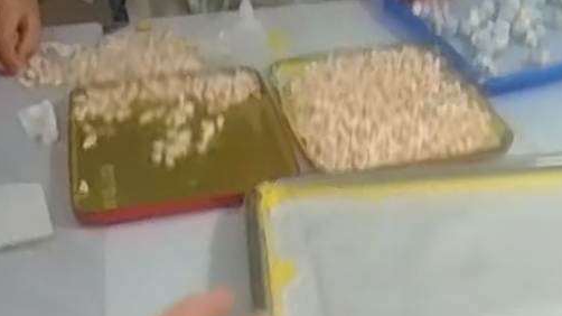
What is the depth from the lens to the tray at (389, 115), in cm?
91.4
